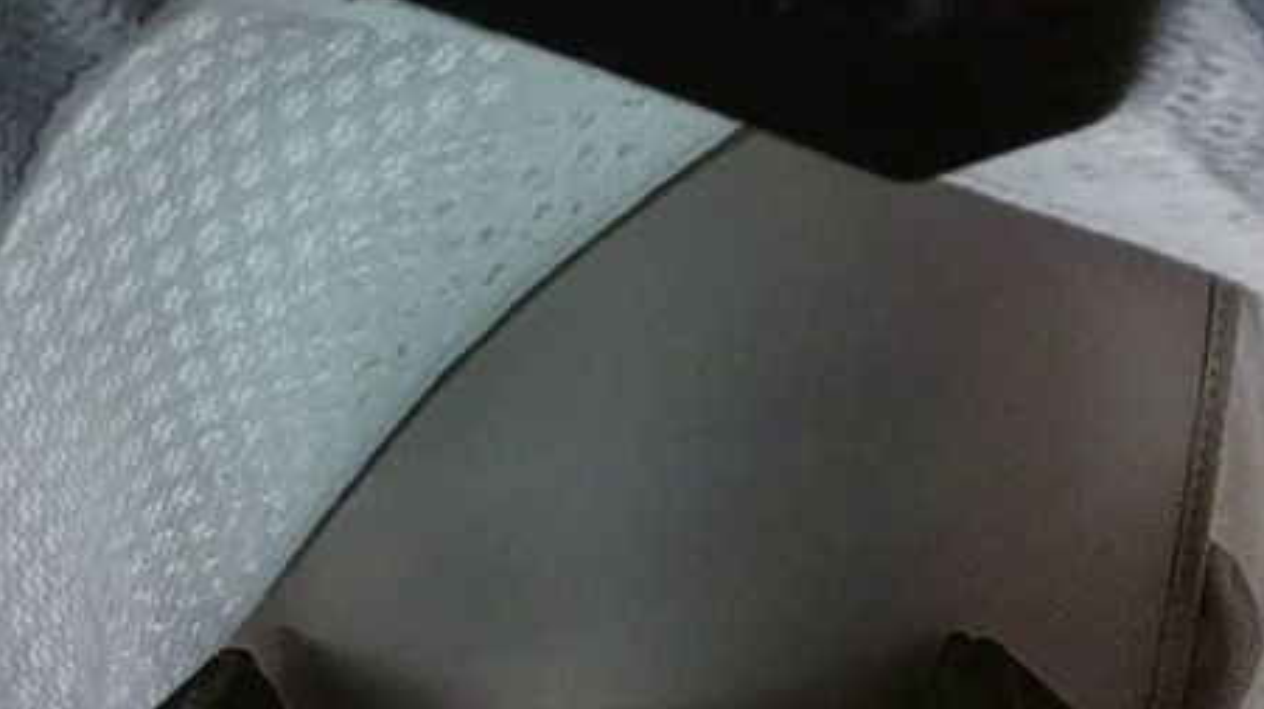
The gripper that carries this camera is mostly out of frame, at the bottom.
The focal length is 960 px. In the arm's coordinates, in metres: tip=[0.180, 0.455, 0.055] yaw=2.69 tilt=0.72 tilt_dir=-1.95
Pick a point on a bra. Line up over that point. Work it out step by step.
Bra: at (791, 475)
Where the gripper would land: (612, 685)
Gap right in the picture: about 0.020 m
Gap up in the picture: about 0.024 m
Picture right, in the arm's axes = (cos(yaw), sin(yaw)) = (cos(2.69), sin(2.69)) = (-0.900, 0.436)
Picture up, in the arm's axes = (-sin(yaw), cos(yaw)) = (-0.436, -0.900)
Move = gap right * picture right + gap up * picture up = 0.020 * (-0.900, 0.436) + 0.024 * (-0.436, -0.900) = (-0.028, -0.013) m
New position = tip + move = (0.180, 0.455) + (-0.028, -0.013) = (0.152, 0.442) m
Distance to move = sqrt((-0.028)^2 + (-0.013)^2) = 0.031 m
Already lined up (within 0.02 m)? 0.031 >= 0.02, so no
